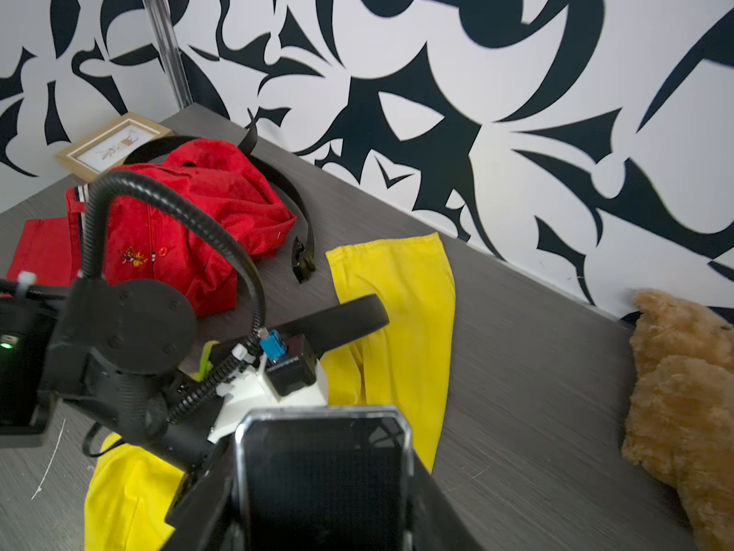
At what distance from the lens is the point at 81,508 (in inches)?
11.73

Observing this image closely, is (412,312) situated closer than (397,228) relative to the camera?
Yes

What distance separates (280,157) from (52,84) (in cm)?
44.3

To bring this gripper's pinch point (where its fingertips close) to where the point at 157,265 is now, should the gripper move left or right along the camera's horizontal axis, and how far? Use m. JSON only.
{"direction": "left", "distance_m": 0.263}

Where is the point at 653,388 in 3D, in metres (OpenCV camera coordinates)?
(0.345, 0.129, 0.428)

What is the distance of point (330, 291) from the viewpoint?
498 millimetres

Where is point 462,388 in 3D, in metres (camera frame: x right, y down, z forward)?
(0.126, 0.143, 0.439)

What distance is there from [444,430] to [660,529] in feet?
0.775

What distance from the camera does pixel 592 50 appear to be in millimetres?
383

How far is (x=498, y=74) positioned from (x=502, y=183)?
148 millimetres

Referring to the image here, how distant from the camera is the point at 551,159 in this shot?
1.545ft

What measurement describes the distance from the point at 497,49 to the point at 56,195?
2.568 ft

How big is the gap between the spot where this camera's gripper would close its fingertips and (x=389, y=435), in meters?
0.034

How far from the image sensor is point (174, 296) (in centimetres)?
19.5

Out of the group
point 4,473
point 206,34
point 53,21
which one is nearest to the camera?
point 4,473

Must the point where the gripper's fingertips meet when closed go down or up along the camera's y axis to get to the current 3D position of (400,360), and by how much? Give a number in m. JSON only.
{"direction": "down", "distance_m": 0.057}

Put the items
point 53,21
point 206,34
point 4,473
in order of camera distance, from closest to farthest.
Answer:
point 4,473 < point 53,21 < point 206,34

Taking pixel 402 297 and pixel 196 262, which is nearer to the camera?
pixel 196 262

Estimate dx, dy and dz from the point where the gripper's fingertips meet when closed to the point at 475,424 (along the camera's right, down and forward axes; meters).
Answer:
(0.147, 0.127, 0.321)

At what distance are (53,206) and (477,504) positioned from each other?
817mm

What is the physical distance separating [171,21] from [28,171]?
42.6 cm

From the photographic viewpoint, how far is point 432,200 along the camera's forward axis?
1.980ft

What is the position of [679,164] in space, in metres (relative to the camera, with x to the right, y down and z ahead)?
(0.355, -0.119, 0.411)

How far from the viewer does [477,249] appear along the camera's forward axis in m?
0.606

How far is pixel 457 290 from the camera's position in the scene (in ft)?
1.745

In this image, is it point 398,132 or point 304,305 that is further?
point 398,132

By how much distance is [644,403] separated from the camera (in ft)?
1.401
